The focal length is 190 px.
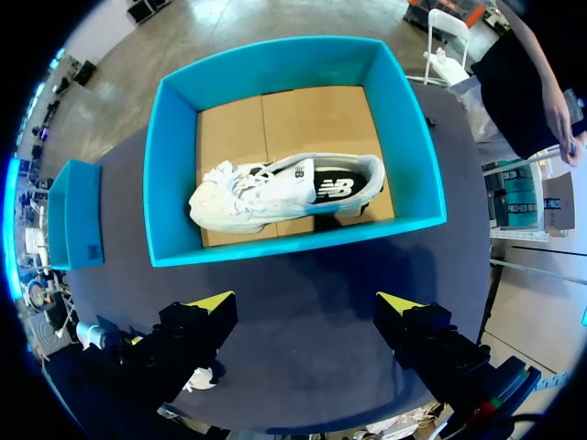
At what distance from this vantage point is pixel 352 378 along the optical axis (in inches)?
13.05

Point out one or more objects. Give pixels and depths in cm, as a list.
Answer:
- white shoe [276,192]: 21.5 cm

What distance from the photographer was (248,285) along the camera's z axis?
12.83 inches

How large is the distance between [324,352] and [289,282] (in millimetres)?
170

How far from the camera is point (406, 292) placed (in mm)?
330

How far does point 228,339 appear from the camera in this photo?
1.075 ft

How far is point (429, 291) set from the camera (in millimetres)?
330

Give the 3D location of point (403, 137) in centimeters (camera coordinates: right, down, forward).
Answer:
(14.7, -13.3, 24.7)

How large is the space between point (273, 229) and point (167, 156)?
0.219m

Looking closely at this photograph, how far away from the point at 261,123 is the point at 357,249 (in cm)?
29.1

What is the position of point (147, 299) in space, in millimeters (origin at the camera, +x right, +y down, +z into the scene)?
(-386, 179, 324)

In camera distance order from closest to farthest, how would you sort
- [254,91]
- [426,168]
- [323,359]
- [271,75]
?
[426,168] < [271,75] < [254,91] < [323,359]

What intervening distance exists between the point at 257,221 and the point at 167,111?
246 millimetres

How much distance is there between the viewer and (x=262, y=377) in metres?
0.330

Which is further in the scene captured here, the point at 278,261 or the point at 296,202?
the point at 278,261

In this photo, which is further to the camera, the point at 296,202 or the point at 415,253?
the point at 415,253

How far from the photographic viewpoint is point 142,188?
32.1cm

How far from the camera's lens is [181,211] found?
264 mm
